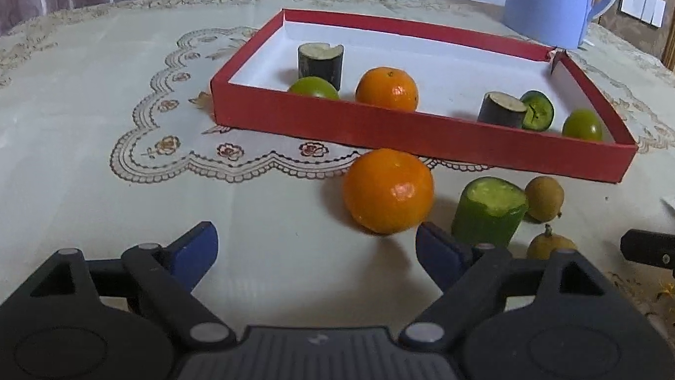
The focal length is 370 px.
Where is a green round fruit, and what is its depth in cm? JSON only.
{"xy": [309, 86], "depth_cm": 23.5}
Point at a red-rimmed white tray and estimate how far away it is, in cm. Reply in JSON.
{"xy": [452, 64], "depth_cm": 35.8}
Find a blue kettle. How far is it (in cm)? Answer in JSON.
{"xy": [550, 8], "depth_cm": 47.1}
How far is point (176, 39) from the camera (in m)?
0.392
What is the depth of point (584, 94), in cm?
28.7
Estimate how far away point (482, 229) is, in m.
0.156
